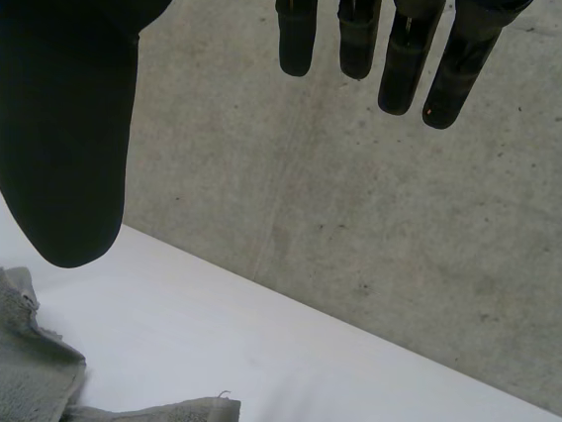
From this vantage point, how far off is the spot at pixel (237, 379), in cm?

45.9 cm from the camera.

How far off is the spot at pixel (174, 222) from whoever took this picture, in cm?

About 83.2 cm from the camera.

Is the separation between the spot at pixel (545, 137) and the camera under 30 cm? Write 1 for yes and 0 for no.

0

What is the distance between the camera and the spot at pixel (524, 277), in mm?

About 629 mm from the camera.

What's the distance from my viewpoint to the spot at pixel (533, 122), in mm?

The camera is 606 mm from the spot at pixel (533, 122).

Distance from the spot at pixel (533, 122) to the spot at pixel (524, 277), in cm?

About 25.0 cm, straight-line.

